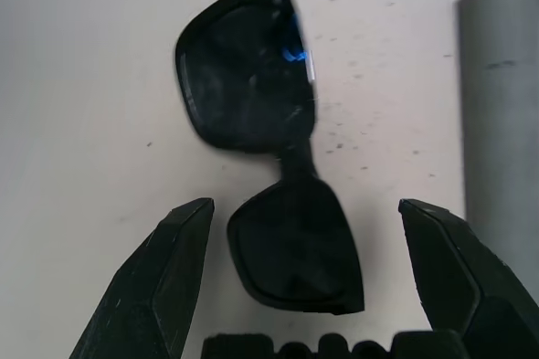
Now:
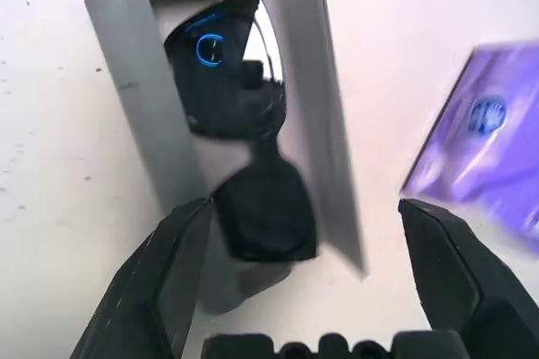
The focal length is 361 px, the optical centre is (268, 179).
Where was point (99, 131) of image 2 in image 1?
[434, 109]
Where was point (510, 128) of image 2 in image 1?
out of view
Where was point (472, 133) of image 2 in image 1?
out of view
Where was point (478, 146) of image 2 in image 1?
out of view
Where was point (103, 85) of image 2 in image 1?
[449, 69]
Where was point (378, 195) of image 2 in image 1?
out of view
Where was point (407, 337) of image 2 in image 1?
on the gripper
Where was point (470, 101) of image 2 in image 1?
out of view
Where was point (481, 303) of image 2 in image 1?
on the gripper
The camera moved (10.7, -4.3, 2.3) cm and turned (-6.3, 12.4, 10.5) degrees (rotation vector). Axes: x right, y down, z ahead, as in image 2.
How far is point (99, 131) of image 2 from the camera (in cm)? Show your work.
Same point in image 1: (434, 109)
Lens distortion: small
Without the rotation = (434, 109) rotated by (6.3, -12.4, -10.5) degrees = (332, 52)
Disparity in x = 332 - 99 = 233 px
Pixels from centre = 332 - 268 = 64 px
Depth = (focal length * move right - pixels from centre * move ahead) / disparity = (361 * 10.7 - 64 * 2.3) / 233 = (3862.7 - 147.2) / 233 = 3715.5 / 233 = 15.9 cm
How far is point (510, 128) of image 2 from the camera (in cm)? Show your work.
Same point in image 1: out of view, so can't triangulate
Estimated depth: about 21.6 cm
